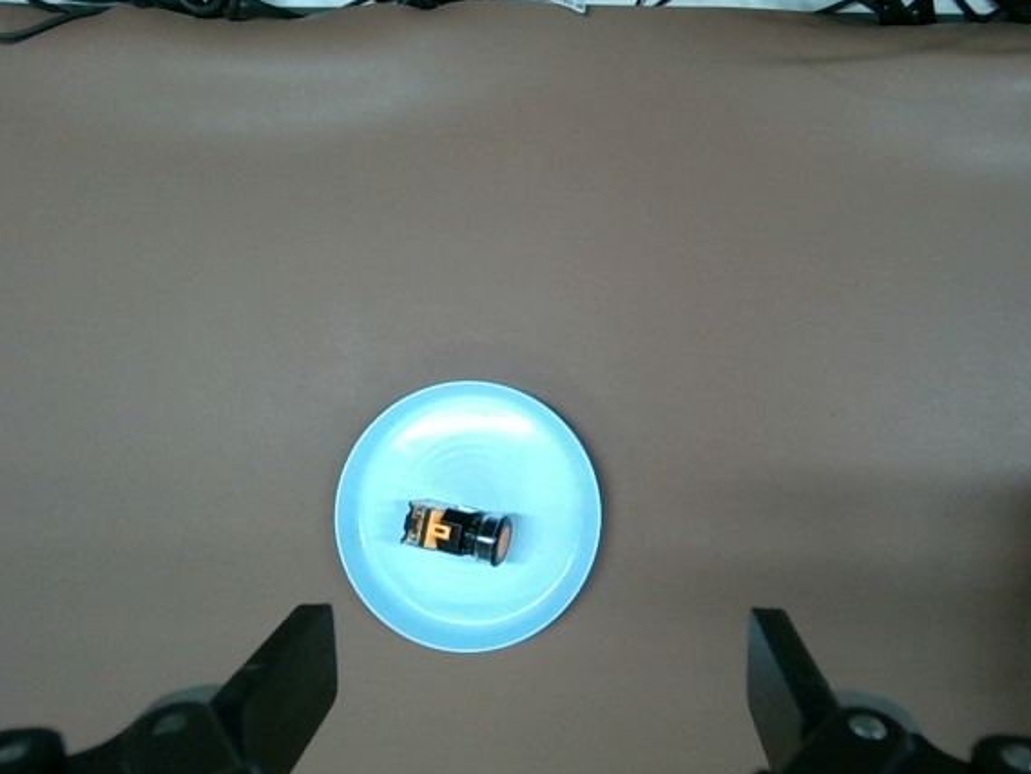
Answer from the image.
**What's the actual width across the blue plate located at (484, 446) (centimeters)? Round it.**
19 cm.

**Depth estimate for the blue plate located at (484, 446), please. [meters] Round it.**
0.50 m.

